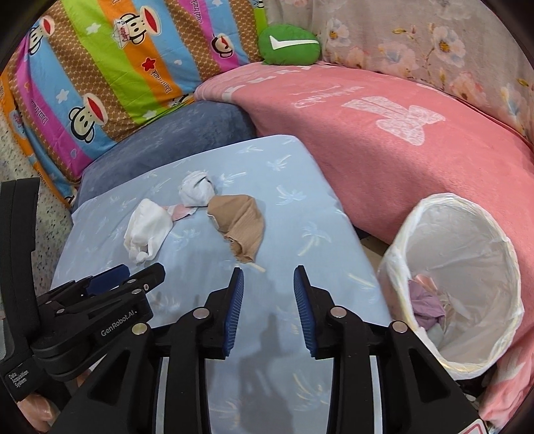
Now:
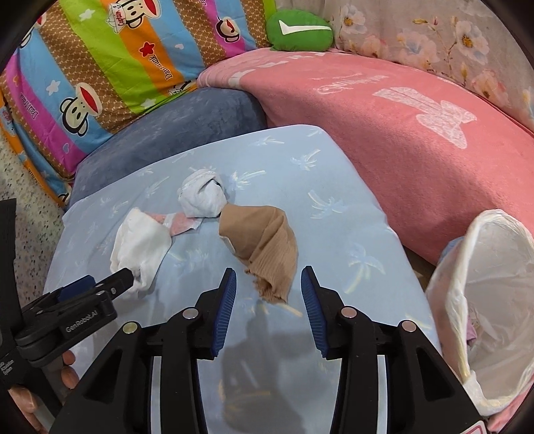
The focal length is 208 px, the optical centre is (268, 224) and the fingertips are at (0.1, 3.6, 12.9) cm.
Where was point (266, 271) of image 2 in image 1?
[238, 237]
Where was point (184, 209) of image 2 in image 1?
[183, 200]
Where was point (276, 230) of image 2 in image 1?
[246, 209]
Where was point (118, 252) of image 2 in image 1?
[131, 231]
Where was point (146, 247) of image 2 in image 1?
[153, 227]
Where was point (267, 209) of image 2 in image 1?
[241, 196]
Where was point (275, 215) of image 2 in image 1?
[246, 200]
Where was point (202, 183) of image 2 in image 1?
[197, 180]
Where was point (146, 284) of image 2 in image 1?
[151, 255]
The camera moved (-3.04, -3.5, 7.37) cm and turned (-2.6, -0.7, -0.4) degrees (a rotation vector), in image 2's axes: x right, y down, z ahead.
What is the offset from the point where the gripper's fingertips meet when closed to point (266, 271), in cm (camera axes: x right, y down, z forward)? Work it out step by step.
Match in image 1: (238, 237)
Lens distortion: small
With the camera's turn undone = (238, 237) rotated by (2.6, 0.7, 0.4) degrees = (241, 227)
Parallax in y = 227 − 271 = -44 px
Pixels from centre = 227 − 224 = 3 px
Depth = (focal length × move down − pixels from centre × move ahead) / parallax = (208 × (-3.5) − 3 × 7.37) / (-44) = (-728 − 22.11) / (-44) = -750.11 / (-44) = 17.0 cm
Right of the camera = (x − centre x) × depth / focal length = (266 − 268) × 17.0 / 208 = -0.2 cm
Down from the camera = (y − centre y) × depth / focal length = (271 − 224) × 17.0 / 208 = 3.8 cm
Offset = (right, down, depth) − fingertips = (-0.2, 3.8, 17.0) − (0.1, 3.6, 12.9) = (-0.3, 0.2, 4.1) cm
Would the fingertips close on that exact spot? no
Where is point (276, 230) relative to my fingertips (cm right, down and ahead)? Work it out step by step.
Match in image 1: (246, 209)
Lens distortion: small
With the camera's turn undone = (246, 209) rotated by (2.6, 0.7, 0.4) degrees = (249, 199)
Parallax in y = 199 − 230 = -31 px
Pixels from centre = 199 − 224 = -25 px
Depth = (focal length × move down − pixels from centre × move ahead) / parallax = (208 × (-3.5) − (-25) × 7.37) / (-31) = (-728 − (-184.25)) / (-31) = -543.75 / (-31) = 17.5 cm
Right of the camera = (x − centre x) × depth / focal length = (276 − 268) × 17.5 / 208 = 0.7 cm
Down from the camera = (y − centre y) × depth / focal length = (230 − 224) × 17.5 / 208 = 0.5 cm
Offset = (right, down, depth) − fingertips = (0.7, 0.5, 17.5) − (0.1, 3.6, 12.9) = (0.6, -3.1, 4.6) cm
Would the fingertips close on that exact spot? no
